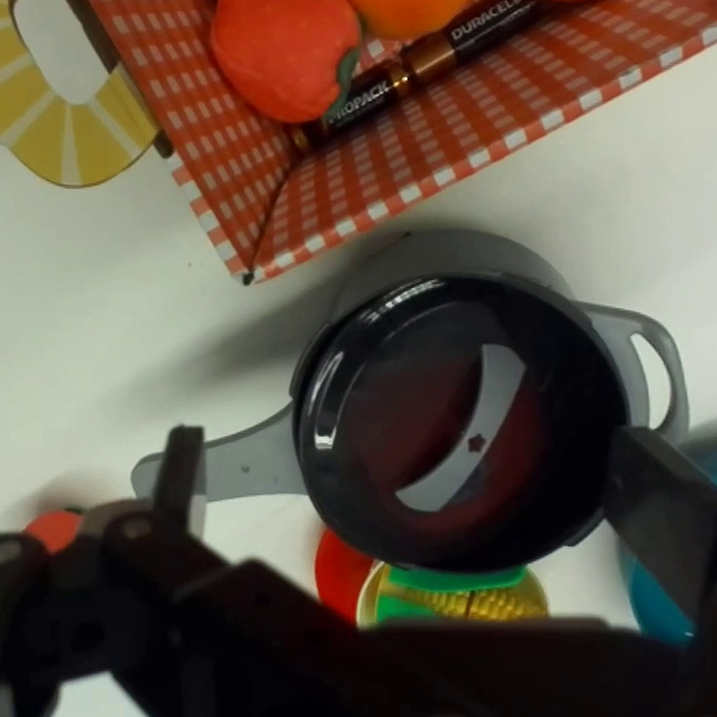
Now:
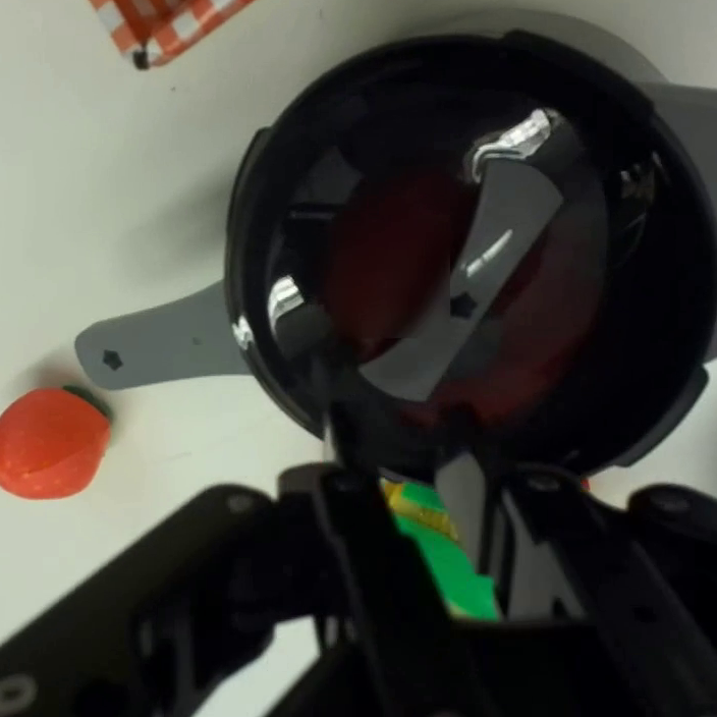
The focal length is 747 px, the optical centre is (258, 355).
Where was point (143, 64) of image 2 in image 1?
[247, 282]
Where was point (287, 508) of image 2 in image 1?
on the gripper
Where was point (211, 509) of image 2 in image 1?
on the gripper
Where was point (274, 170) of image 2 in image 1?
[338, 352]
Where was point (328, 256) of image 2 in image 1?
[371, 408]
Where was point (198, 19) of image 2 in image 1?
[293, 255]
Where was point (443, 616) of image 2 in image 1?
on the gripper
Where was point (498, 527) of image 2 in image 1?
on the gripper
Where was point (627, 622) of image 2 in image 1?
on the gripper
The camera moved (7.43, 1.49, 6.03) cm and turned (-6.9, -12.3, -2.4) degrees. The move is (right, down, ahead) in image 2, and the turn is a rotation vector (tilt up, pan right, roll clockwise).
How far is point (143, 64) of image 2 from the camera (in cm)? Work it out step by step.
In image 1: (247, 282)
Lens distortion: small
Corrected for the turn = (247, 282) rotated by (6.9, 12.3, 2.4) degrees = (416, 190)
Shift in x = 416 - 143 = 273 px
Pixels from centre = 416 - 258 = 158 px
Depth = (focal length × move right - pixels from centre × move ahead) / shift = (747 × 7.43 - 158 × 6.03) / 273 = (5550.21 - 952.74) / 273 = 4597.47 / 273 = 16.8 cm
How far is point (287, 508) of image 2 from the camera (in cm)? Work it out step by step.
In image 1: it moves with the camera, so can't triangulate
Estimated depth ≈ 12.8 cm
